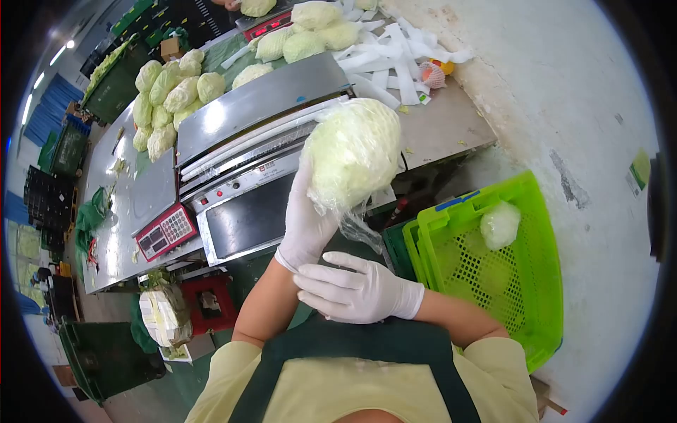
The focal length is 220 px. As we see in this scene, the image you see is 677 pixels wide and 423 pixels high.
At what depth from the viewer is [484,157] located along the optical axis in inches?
26.67

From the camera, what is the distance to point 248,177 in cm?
47.6

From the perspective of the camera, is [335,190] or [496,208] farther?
[496,208]

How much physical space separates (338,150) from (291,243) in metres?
0.136

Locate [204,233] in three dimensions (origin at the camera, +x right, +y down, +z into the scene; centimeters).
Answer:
(-34.0, 6.9, 48.7)

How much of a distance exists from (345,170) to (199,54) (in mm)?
1248

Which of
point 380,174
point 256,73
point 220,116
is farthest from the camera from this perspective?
point 256,73

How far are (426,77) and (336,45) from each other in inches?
13.63

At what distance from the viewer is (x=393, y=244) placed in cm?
75.7

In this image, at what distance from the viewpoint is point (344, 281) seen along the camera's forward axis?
222 mm

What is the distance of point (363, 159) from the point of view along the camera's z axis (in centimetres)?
23.9

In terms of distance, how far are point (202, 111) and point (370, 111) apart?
1.716ft

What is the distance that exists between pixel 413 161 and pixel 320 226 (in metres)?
0.393

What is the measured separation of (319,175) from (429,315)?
0.251m

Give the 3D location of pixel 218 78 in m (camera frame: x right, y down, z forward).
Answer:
(-0.447, -0.494, 0.639)

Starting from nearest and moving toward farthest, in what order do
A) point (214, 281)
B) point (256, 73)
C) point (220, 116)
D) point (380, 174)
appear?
point (380, 174) < point (220, 116) < point (256, 73) < point (214, 281)

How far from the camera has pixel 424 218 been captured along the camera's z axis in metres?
0.449

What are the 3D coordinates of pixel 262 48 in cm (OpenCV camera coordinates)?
(-30.7, -67.7, 70.1)

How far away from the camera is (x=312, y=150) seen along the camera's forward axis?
0.281 metres

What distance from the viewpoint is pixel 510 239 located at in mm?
492

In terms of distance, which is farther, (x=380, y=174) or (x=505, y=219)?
(x=505, y=219)

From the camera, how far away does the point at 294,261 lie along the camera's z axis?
28.3cm

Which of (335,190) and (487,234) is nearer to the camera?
(335,190)
